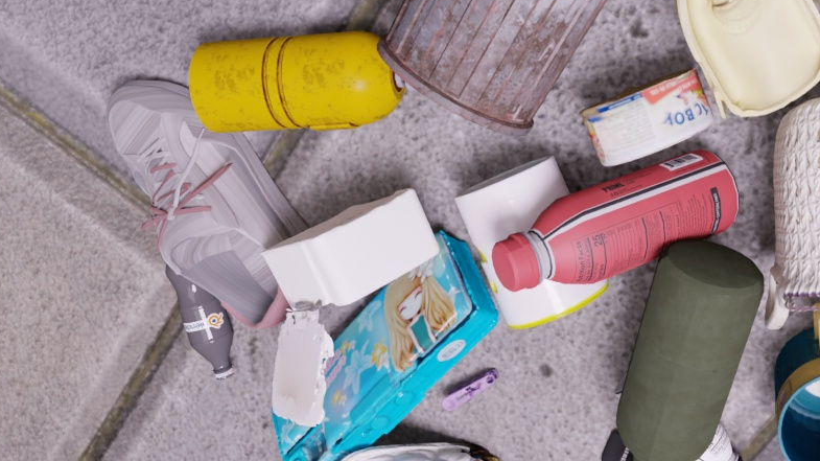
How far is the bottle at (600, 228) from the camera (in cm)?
65.3
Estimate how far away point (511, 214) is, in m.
0.67
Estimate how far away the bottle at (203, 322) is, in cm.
80.3
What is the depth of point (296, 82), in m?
0.68
